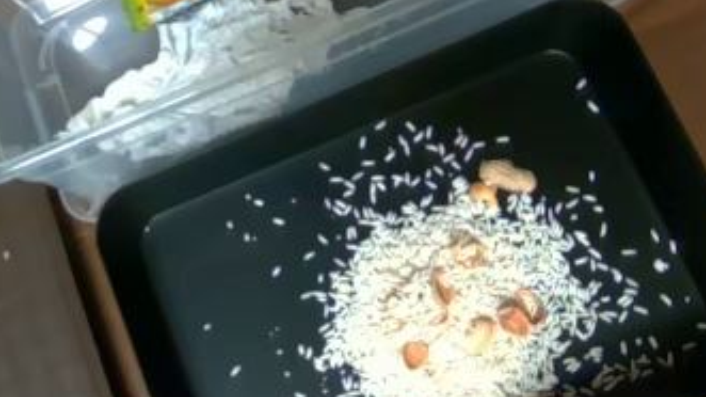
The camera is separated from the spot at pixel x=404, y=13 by 28.9cm.
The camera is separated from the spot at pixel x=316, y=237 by 36.3cm.
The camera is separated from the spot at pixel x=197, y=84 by 28.6cm.
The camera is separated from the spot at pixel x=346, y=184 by 36.8cm.
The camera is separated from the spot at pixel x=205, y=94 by 29.4cm.
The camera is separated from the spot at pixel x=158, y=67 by 36.3cm.
